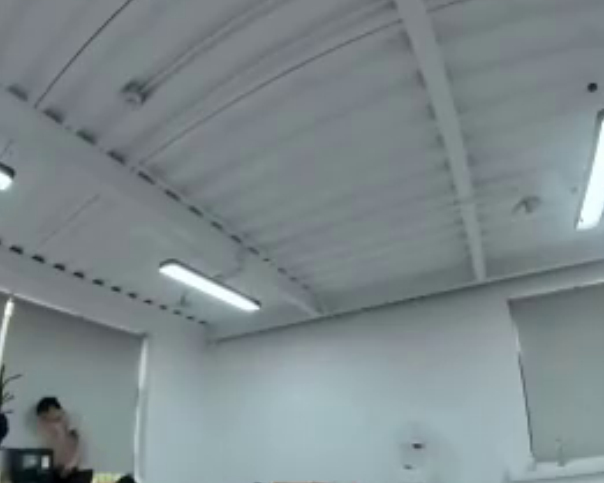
[request] closer one? the surface at 394,172 / the surface at 431,130
Answer in a sentence.
[reply] The surface at 431,130 is closer to the camera.
[request] The surface at 244,472 is it farther from camera than the surface at 461,158?
[reply] Yes.
[request] Compare the depth of the surface at 556,477 and the surface at 376,465; which is closer to the camera? Answer in a sentence.
[reply] The surface at 556,477 sits closer.
[request] How far do you reckon the surface at 376,465 is from the surface at 394,172 (meters)? Tell me briefly.
[reply] Straight line: 2.91 m.
[request] If I drew a straight line from the surface at 431,130 to the surface at 304,31, how long would it be (meters)? Tell me briefly.
[reply] About 0.98 m apart.
[request] Guess how far the surface at 304,31 is from the lens. [meters] Tell me briefly.
[reply] 1.64 m from the camera.
